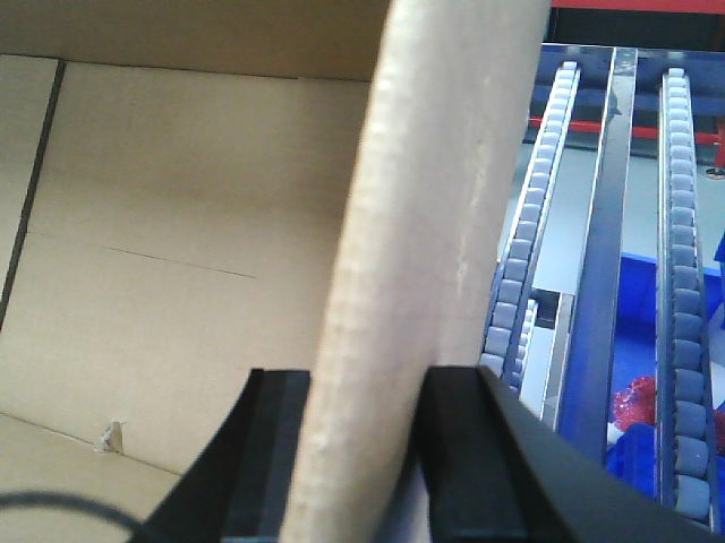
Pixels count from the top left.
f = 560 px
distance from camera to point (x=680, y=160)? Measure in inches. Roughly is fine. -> 31 in
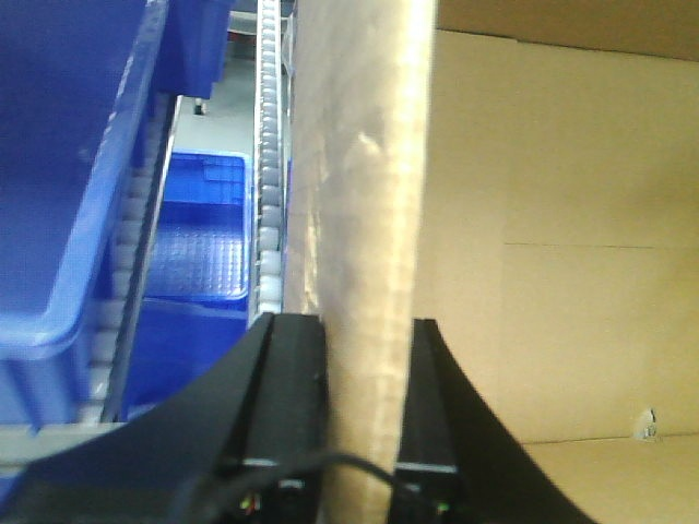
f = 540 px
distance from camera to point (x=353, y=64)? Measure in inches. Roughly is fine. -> 4 in
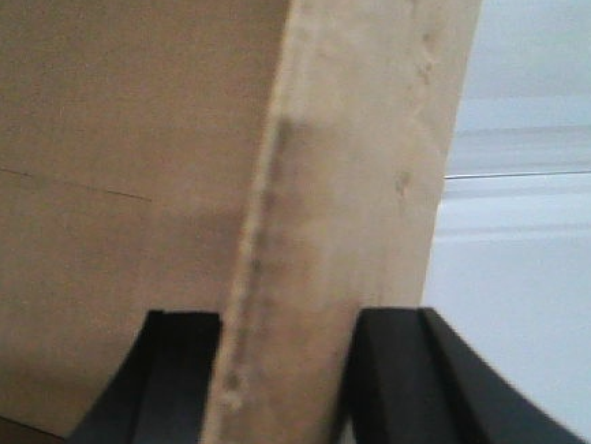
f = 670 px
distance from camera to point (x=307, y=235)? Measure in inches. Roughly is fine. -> 3 in
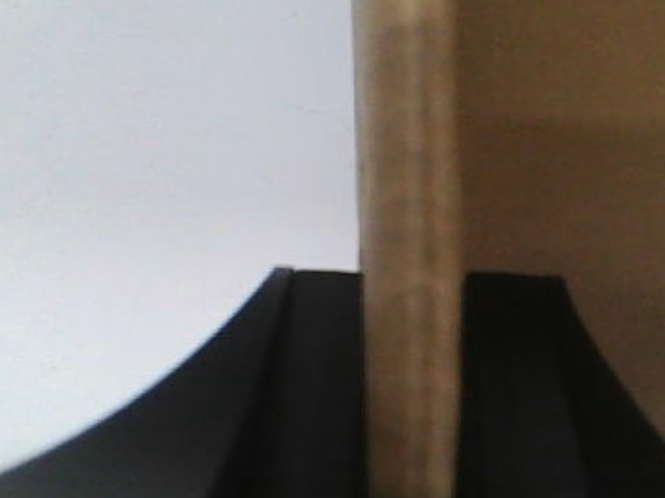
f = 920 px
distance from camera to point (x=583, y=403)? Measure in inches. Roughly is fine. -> 4 in
